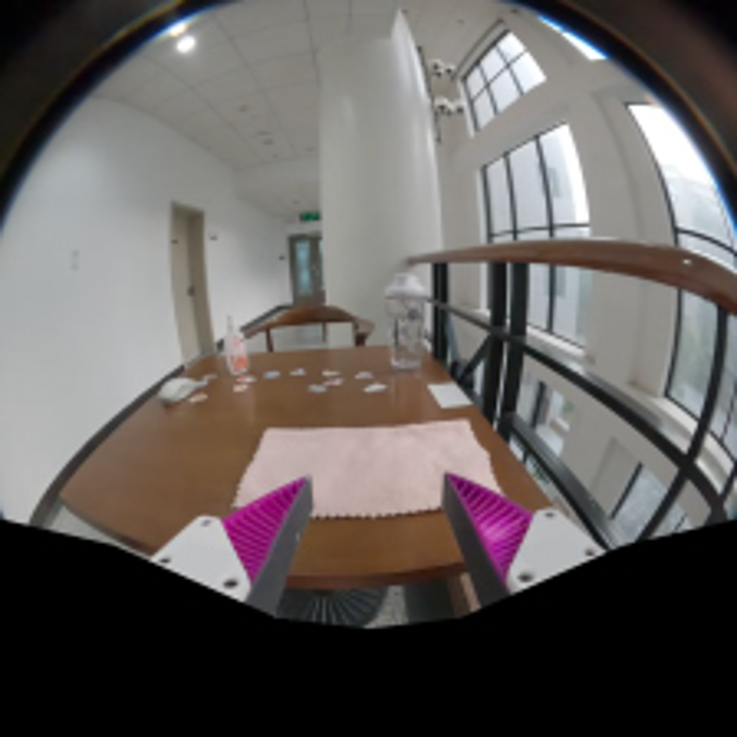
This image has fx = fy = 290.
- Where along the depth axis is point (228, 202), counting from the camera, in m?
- I'd estimate 4.016 meters.
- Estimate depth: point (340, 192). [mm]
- It's about 1653 millimeters away.
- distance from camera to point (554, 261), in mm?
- It's 399 millimeters away.
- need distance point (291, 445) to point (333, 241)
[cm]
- The distance is about 171.0 centimeters.
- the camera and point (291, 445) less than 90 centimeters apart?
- yep
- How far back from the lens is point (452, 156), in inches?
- Looks like 207.0 inches.
